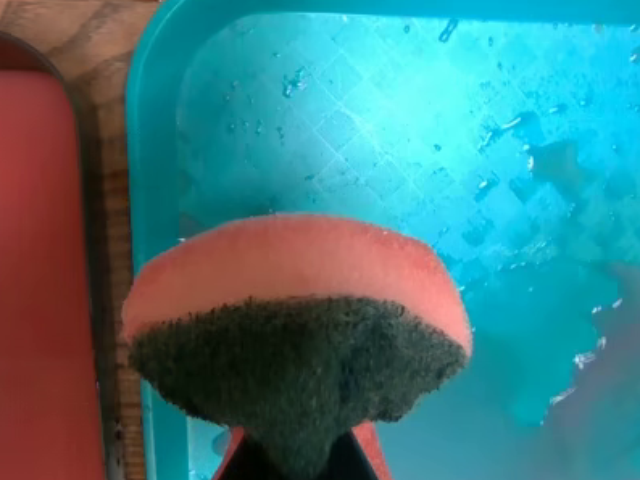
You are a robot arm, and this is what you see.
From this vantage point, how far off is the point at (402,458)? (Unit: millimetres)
222mm

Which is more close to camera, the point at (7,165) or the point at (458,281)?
The point at (7,165)

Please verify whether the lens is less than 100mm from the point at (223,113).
Nope

